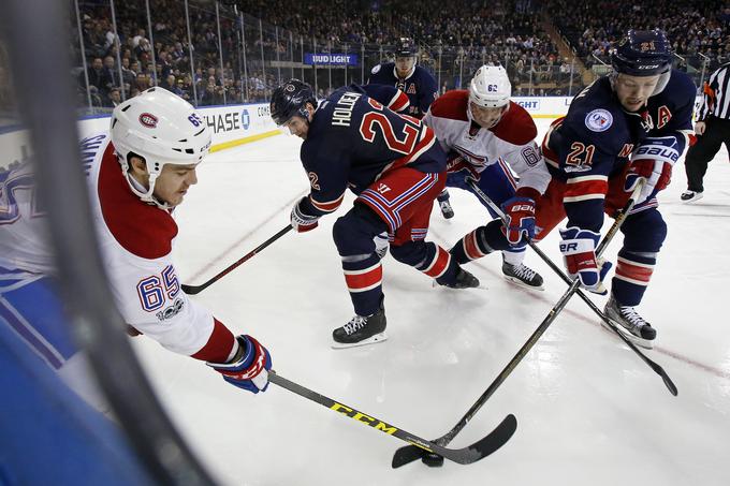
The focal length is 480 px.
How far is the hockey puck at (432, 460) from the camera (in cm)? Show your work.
Endpoints: (421, 457), (443, 463)
Actual span ≈ 6.2 cm
Apparent span = √((443 - 421)² + (463 - 457)²) = 23 px
Distance = focal length × actual span / apparent span = 480 × 6.2 / 23 = 129.4 cm
